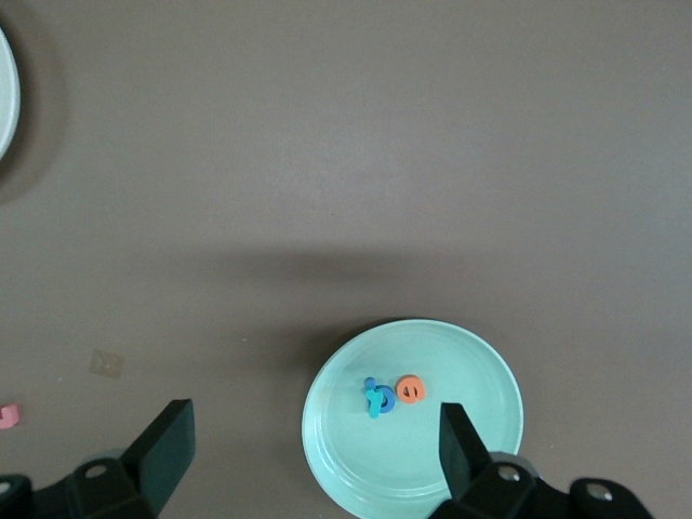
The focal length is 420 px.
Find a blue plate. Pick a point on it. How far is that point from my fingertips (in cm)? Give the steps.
Where the fingertips would meet: pixel (321, 413), depth ~ 16.4 cm
Blue plate: pixel (375, 465), depth ~ 39.1 cm
Forward = object depth - fingertip depth = 39.1 - 16.4 = 22.7 cm
Right of the fingertips ~ 3.6 cm
Down from the fingertips ~ 13.2 cm
Total distance = sqrt(forward**2 + right**2 + down**2) = sqrt(22.7**2 + 3.6**2 + 13.2**2) = 26.5 cm
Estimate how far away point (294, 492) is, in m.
0.401
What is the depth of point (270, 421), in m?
0.392
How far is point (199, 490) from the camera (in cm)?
39.9
